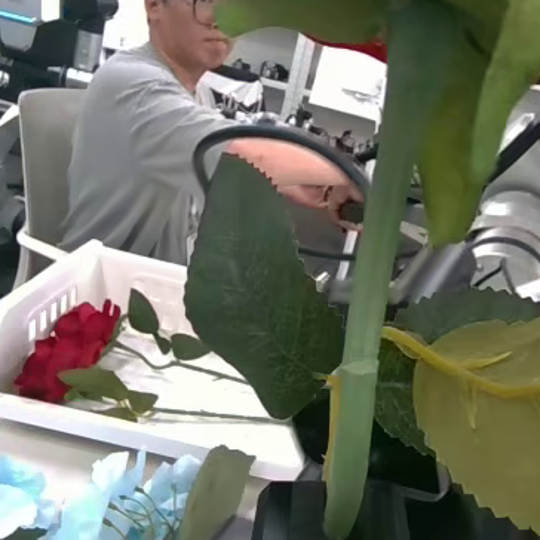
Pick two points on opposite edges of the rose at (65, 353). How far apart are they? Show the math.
Physical size ≈ 14.4 cm
Edge pixels: (27, 396), (110, 303)
Size in the image = √((110 − 27)² + (396 − 303)²) = 125 px
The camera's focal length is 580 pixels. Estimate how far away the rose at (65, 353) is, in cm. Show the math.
Depth = focal length × physical size / size in the image = 580 × 14.4 / 125 = 66.8 cm
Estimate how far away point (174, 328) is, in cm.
83.5
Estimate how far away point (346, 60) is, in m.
2.92
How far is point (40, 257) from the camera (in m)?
1.21
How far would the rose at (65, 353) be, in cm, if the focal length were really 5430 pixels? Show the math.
Depth = focal length × physical size / size in the image = 5430 × 14.4 / 125 = 625.5 cm
